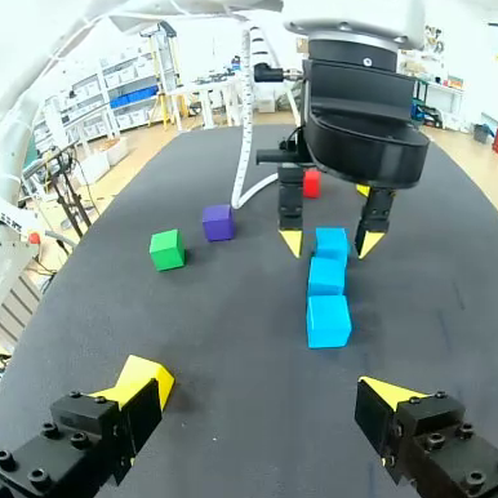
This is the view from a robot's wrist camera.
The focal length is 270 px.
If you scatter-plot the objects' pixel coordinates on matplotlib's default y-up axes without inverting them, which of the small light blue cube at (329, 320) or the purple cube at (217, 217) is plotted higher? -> the small light blue cube
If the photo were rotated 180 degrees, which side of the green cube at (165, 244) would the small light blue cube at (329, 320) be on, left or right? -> left
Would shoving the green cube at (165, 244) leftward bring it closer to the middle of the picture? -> no
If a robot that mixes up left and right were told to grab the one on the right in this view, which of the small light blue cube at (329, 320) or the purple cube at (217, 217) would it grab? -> the purple cube
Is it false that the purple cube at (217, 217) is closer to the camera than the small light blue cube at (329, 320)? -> yes
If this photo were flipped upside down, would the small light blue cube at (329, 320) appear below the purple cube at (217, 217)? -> no
